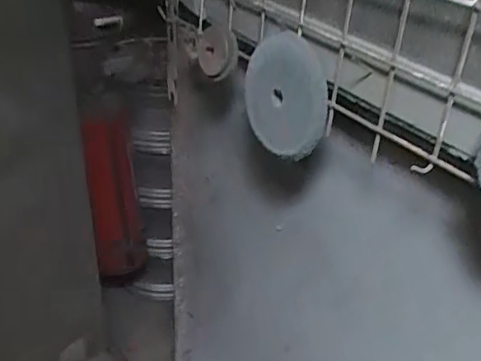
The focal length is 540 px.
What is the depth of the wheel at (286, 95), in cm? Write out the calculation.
Edge pixels: (286, 31), (286, 159)
Actual span ≈ 11.6 cm
Span in the image = 159 - 31 = 128 px
Depth = focal length * actual span / span in the image = 540 * 11.6 / 128 = 48.9 cm
